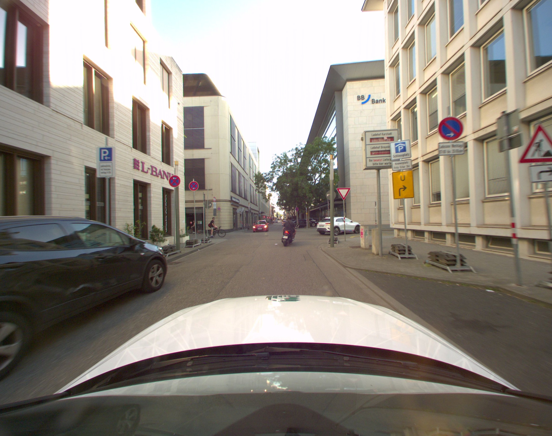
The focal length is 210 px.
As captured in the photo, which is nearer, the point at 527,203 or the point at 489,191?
the point at 527,203

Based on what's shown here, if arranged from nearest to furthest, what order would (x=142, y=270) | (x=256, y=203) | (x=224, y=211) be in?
(x=142, y=270), (x=224, y=211), (x=256, y=203)

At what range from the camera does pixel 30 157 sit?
605cm

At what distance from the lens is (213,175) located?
27040 mm

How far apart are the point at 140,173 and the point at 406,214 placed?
46.0 feet

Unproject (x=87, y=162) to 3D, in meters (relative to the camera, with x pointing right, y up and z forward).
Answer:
(-7.06, 1.97, 7.58)

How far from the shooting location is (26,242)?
2490mm

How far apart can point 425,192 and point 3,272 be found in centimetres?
1252

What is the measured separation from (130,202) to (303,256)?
8.42 m

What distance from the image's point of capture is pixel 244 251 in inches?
377

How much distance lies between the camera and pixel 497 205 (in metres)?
6.63

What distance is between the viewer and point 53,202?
255 inches

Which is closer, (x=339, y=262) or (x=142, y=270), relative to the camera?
(x=142, y=270)

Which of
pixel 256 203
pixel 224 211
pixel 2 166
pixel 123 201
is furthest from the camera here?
pixel 256 203

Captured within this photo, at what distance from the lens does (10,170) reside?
18.7ft

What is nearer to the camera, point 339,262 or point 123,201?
point 339,262

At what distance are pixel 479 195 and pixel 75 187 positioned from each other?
14.0 meters

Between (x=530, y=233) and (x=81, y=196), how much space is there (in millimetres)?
13983

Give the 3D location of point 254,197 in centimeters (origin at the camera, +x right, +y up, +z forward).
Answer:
(-660, 509, 5456)

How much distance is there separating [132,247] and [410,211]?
39.8ft

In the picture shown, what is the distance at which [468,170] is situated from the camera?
7.33 metres

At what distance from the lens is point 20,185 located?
584 cm

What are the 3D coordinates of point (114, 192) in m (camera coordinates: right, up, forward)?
(-7.12, 1.01, 8.87)
